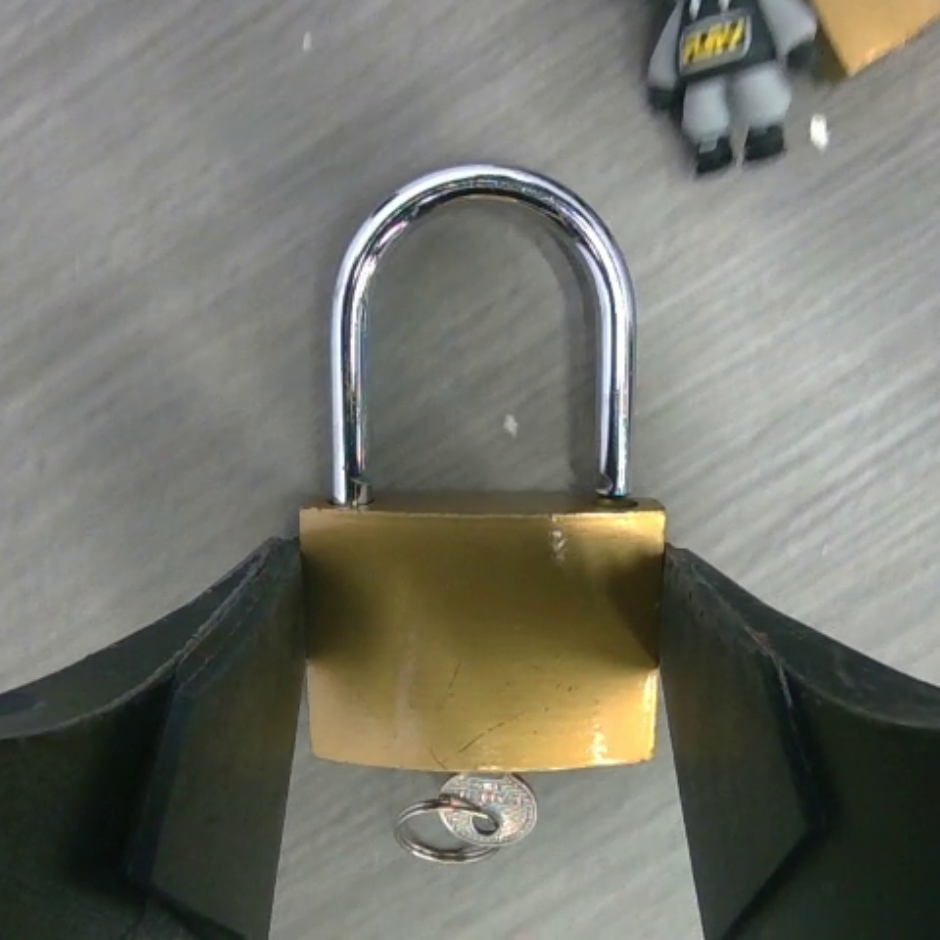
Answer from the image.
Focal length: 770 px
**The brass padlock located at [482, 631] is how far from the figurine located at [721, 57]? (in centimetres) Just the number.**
10.4

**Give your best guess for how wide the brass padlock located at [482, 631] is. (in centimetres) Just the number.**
5.6

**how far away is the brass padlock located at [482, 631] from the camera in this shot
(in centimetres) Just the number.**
13.8

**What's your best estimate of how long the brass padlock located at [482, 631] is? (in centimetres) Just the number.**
10.9

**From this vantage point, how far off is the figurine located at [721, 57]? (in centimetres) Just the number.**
12.3

